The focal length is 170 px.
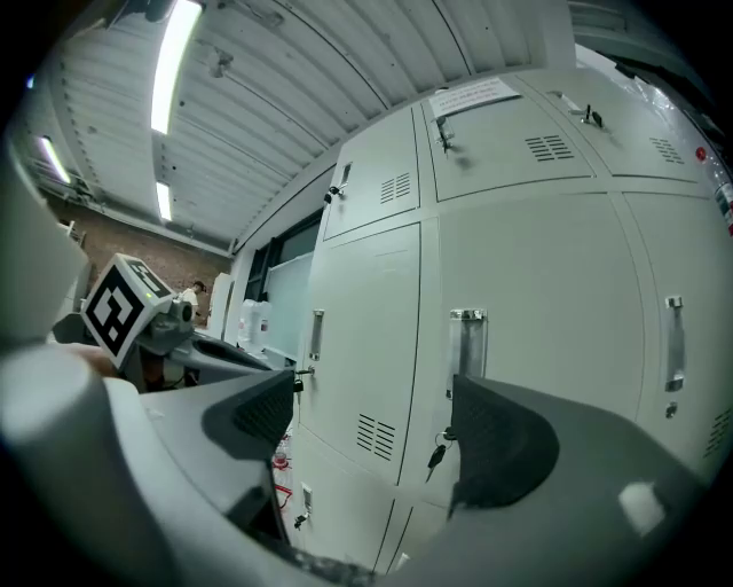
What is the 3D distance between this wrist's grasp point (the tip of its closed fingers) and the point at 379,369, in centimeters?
15.6

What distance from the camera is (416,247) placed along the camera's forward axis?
0.260 meters

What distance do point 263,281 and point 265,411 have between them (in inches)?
122.72

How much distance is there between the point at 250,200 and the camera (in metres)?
2.184

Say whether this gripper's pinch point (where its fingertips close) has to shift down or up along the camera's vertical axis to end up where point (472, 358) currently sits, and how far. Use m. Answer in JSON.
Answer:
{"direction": "down", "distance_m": 0.025}

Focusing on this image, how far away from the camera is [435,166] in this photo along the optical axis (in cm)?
27.0

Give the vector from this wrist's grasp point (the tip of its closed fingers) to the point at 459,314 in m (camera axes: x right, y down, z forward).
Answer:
(0.117, -0.024, 0.093)

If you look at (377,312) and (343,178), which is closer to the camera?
(377,312)

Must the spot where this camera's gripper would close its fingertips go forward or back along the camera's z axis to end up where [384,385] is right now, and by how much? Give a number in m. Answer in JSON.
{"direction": "forward", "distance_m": 0.129}

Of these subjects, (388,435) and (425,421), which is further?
(388,435)

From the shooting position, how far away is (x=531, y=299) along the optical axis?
151 mm

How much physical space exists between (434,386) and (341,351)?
17.0 cm

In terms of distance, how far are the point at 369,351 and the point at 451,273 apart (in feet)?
0.556

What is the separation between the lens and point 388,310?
0.863ft

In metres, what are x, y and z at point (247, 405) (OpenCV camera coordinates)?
(-0.040, 0.037, 0.043)

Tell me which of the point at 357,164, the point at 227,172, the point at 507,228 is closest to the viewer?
the point at 507,228

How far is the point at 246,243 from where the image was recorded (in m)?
3.137

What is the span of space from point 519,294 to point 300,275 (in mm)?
2080

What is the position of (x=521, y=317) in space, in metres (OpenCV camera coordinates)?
(0.168, 0.029, 0.155)

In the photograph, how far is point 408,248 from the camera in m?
0.268

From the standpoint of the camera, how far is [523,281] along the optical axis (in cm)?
16.1

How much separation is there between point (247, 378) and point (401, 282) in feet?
0.761

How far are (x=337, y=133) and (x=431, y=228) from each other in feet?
5.806

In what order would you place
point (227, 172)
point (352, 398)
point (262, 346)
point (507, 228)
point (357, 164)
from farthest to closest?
point (227, 172)
point (262, 346)
point (357, 164)
point (352, 398)
point (507, 228)

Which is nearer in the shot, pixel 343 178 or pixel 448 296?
pixel 448 296

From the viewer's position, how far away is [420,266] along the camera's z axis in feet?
0.813

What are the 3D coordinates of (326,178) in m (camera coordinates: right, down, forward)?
(-0.446, -1.161, 1.572)
